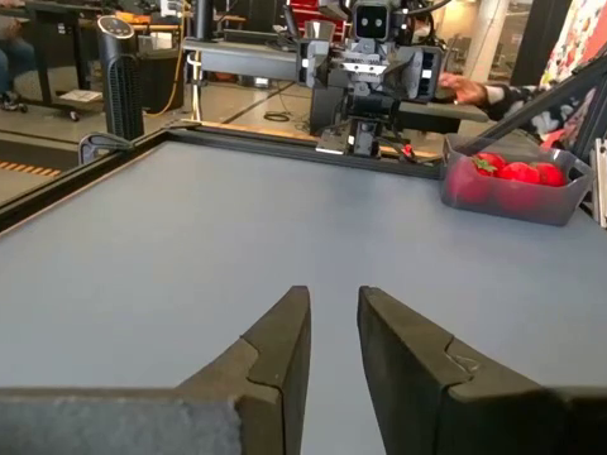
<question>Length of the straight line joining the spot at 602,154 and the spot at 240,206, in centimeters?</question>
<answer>57 cm.</answer>
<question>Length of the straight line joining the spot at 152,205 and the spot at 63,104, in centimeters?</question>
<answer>412 cm.</answer>
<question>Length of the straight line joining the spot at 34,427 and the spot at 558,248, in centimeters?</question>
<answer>61 cm.</answer>
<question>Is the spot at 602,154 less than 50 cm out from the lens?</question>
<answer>No.</answer>
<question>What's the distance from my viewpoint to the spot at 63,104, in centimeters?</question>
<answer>387 cm.</answer>
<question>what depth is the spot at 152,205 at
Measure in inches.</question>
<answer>20 in.</answer>
